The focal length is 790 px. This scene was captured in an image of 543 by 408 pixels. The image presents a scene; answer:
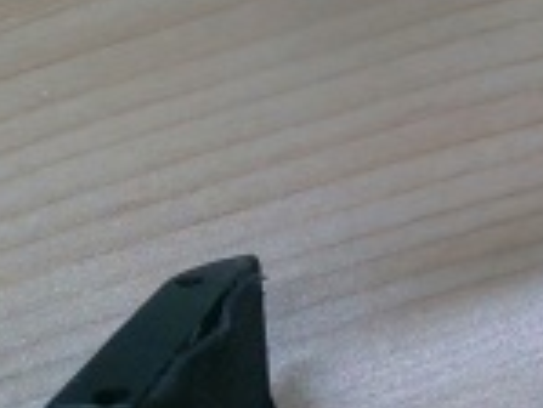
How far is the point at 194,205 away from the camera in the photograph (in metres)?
0.128

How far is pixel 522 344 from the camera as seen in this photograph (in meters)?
0.105

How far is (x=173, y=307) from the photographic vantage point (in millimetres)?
82

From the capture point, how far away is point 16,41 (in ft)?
0.510

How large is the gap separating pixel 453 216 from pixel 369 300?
0.062ft

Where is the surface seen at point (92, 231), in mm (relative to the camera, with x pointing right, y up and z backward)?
(-26, -4, -129)

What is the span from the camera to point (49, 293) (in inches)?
4.88

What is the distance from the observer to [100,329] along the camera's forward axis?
0.119 m

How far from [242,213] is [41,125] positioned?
4.0cm

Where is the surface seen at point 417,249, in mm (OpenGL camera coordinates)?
(22, -7, -117)

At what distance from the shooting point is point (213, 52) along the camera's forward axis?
0.481 feet

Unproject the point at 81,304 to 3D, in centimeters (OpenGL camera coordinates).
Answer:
(-2.7, -1.5, -12.2)

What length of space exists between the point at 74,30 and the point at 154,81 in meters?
0.021

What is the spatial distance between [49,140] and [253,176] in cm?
3.5

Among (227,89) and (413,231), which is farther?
(227,89)

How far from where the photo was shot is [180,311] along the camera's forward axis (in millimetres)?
81

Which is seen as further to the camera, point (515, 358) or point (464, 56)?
point (464, 56)

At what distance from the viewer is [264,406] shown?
0.341ft

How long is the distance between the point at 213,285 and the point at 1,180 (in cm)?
6.3
